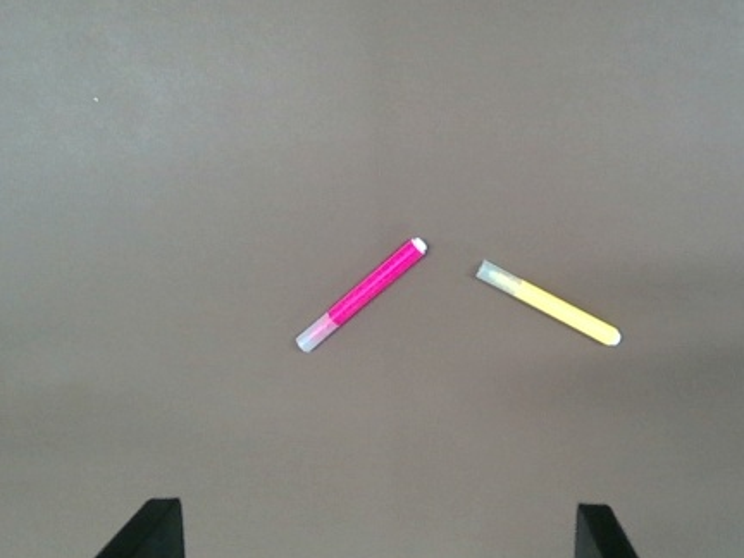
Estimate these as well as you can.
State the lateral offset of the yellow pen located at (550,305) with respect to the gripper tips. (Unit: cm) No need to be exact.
11 cm to the right

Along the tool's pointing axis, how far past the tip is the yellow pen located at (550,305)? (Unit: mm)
388 mm

